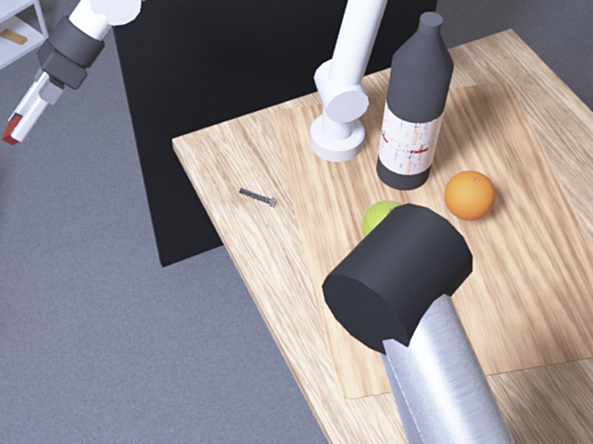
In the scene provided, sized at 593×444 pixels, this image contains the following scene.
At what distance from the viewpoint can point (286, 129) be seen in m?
1.393

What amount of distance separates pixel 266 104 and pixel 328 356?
0.814m

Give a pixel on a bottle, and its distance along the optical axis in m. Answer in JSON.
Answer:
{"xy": [414, 106], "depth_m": 1.165}

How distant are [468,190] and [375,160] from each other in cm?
18.7

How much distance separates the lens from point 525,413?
108.8cm

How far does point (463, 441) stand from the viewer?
657 mm

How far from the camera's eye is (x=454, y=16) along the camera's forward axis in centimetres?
272.6

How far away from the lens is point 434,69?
1122 mm

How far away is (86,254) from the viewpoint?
2.108 metres

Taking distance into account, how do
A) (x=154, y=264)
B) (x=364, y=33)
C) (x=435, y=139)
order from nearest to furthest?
(x=364, y=33) < (x=435, y=139) < (x=154, y=264)

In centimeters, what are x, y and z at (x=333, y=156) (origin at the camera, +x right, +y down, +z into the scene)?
(6.0, -10.7, 133.5)

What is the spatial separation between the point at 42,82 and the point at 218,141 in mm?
310

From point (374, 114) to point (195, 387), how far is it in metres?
0.828

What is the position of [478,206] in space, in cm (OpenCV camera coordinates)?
(27.6, -2.3, 123.0)

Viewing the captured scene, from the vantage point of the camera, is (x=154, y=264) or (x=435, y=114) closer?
(x=435, y=114)

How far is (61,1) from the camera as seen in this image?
8.965ft

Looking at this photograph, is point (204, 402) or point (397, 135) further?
point (204, 402)

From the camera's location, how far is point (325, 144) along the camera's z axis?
1325 mm
